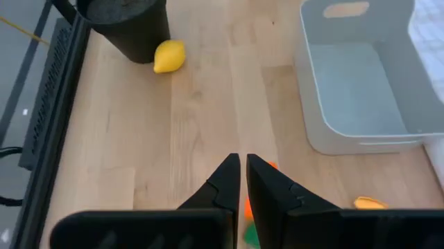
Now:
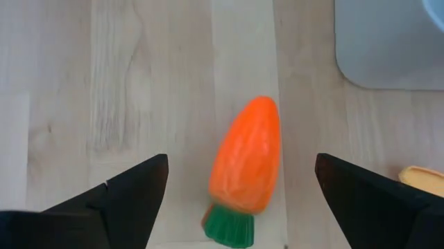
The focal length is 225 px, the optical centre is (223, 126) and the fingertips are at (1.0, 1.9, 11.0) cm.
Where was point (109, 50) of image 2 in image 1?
[180, 141]
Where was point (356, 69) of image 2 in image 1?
[319, 144]
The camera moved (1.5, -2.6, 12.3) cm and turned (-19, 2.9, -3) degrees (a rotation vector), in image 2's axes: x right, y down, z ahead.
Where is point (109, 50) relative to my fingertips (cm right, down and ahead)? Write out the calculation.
In image 1: (180, 141)
Lens distortion: small
With the camera's turn undone = (180, 141) rotated by (19, -2.9, 3) degrees = (167, 62)
Parallax in x = 167 - 109 = 58 px
Pixels from centre = 167 - 223 = -56 px
Depth = (focal length · move right - pixels from centre · move ahead) / parallax = (225 · 1.5 - (-56) · 12.3) / 58 = (337.5 - (-688.8)) / 58 = 1026.3 / 58 = 17.7 cm
Right of the camera = (x - centre x) · depth / focal length = (109 - 223) · 17.7 / 225 = -9.0 cm
Down from the camera = (y - centre y) · depth / focal length = (50 - 126) · 17.7 / 225 = -6.0 cm
From the fingertips = (right, down, depth) - fingertips = (-9.0, -6.0, 17.7) - (1.0, 1.9, 11.0) = (-10.0, -7.9, 6.7) cm
Would closing now pinch that exact spot? no
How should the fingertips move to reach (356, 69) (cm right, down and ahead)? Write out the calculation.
In image 1: (319, 144)
Lens distortion: small
With the camera's turn undone = (319, 144) rotated by (19, -2.9, 3) degrees = (309, 73)
Parallax in x = 309 - 356 = -47 px
Pixels from centre = 309 - 223 = 86 px
Depth = (focal length · move right - pixels from centre · move ahead) / parallax = (225 · 1.5 - 86 · 12.3) / (-47) = (337.5 - 1057.8) / (-47) = -720.3 / (-47) = 15.3 cm
Right of the camera = (x - centre x) · depth / focal length = (356 - 223) · 15.3 / 225 = 9.0 cm
Down from the camera = (y - centre y) · depth / focal length = (69 - 126) · 15.3 / 225 = -3.9 cm
From the fingertips = (right, down, depth) - fingertips = (9.0, -3.9, 15.3) - (1.0, 1.9, 11.0) = (8.0, -5.8, 4.3) cm
Would closing now pinch that exact spot? no
